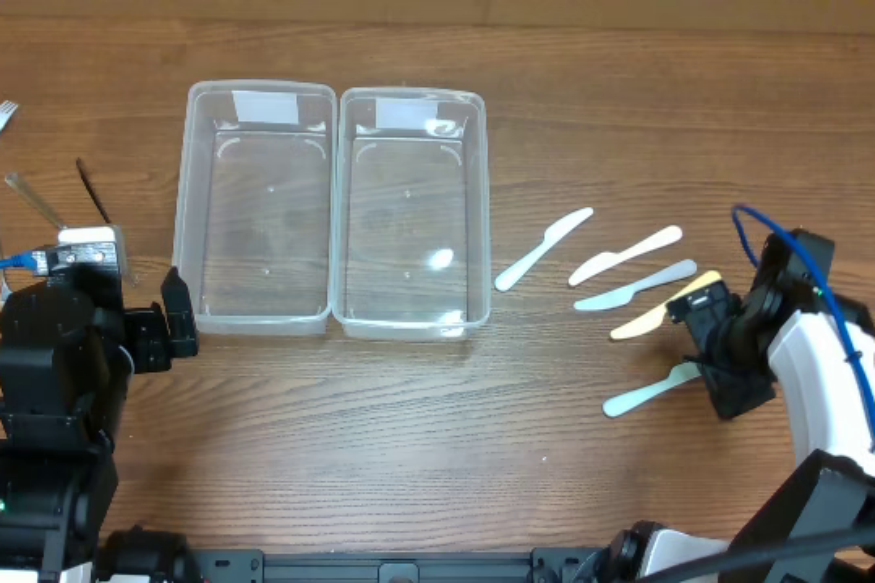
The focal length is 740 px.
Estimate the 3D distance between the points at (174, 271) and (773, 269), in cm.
55.6
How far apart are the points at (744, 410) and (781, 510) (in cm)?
35.6
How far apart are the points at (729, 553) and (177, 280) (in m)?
0.464
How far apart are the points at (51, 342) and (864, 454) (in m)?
0.506
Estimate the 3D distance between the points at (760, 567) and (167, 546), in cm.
49.9
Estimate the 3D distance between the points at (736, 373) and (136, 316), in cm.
59.6
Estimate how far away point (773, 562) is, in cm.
44.6
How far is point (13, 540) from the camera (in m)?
0.436
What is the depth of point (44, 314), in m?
0.467
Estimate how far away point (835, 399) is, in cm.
50.7
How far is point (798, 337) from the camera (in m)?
0.580
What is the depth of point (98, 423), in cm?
50.3
